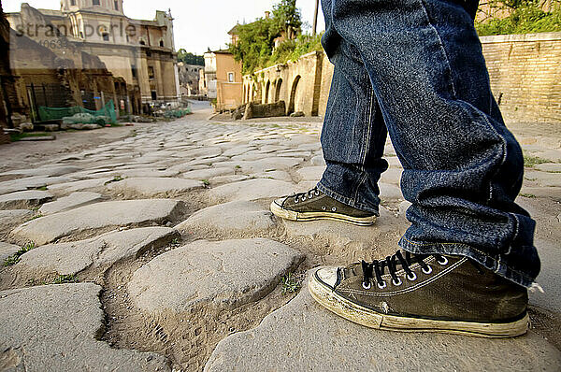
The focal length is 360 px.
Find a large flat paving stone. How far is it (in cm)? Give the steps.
Location: (97, 218)
Edges: (11, 233), (181, 205)
Size in pixels = sqrt((181 - 11)^2 + (233 - 205)^2) = 172 px
True size ≈ 41.1 cm
Depth = focal length * true size / size in pixels = 360 * 41.1 / 172 = 86.0 cm
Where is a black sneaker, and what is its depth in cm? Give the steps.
Location: (424, 295)
Edges: (309, 284), (525, 307)
Size in pixels = sqrt((525 - 309)^2 + (307 - 284)^2) = 217 px
True size ≈ 28.9 cm
Depth = focal length * true size / size in pixels = 360 * 28.9 / 217 = 47.9 cm
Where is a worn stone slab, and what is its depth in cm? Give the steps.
Location: (210, 274)
Edges: (130, 291), (300, 257)
Size in pixels = sqrt((300 - 130)^2 + (291 - 257)^2) = 173 px
True size ≈ 28.4 cm
Depth = focal length * true size / size in pixels = 360 * 28.4 / 173 = 59.1 cm
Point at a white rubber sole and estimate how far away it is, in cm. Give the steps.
Location: (409, 322)
Edges: (309, 293), (523, 334)
Size in pixels = sqrt((523 - 309)^2 + (334 - 293)^2) = 218 px
True size ≈ 28.7 cm
Depth = focal length * true size / size in pixels = 360 * 28.7 / 218 = 47.4 cm
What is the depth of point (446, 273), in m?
0.475
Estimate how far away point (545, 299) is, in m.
0.518
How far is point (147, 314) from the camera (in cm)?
50.9
